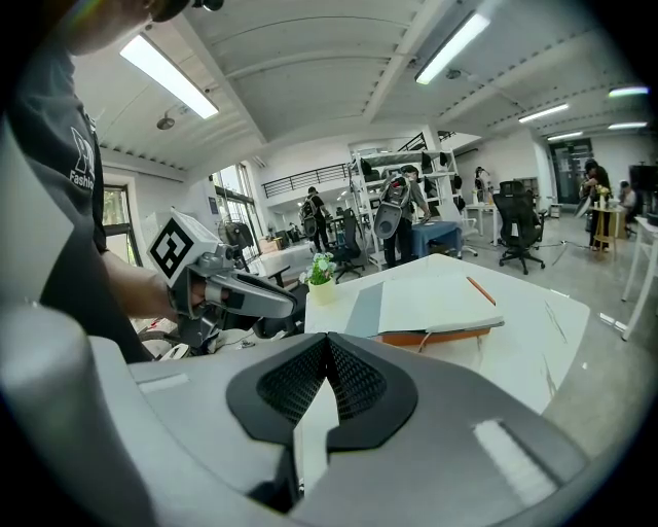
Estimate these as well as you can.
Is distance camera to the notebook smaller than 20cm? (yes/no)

no

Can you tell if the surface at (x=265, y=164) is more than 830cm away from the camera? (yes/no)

no

